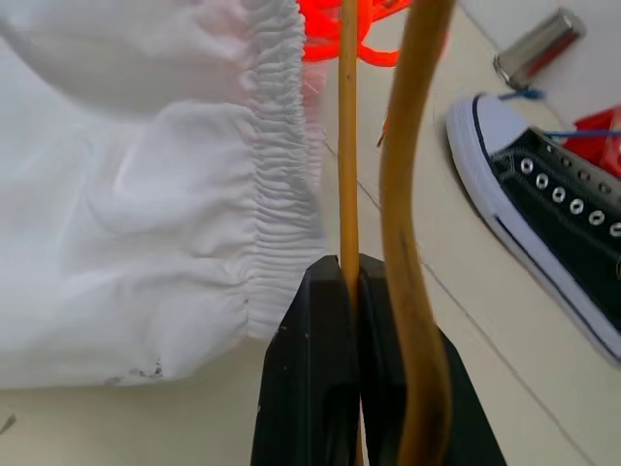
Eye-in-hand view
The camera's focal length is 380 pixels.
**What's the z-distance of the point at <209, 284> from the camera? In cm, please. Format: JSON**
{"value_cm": 10.5}

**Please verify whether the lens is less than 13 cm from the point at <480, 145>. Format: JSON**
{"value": false}

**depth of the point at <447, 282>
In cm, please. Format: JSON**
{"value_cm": 26.9}

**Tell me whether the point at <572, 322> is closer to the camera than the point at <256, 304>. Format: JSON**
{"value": false}

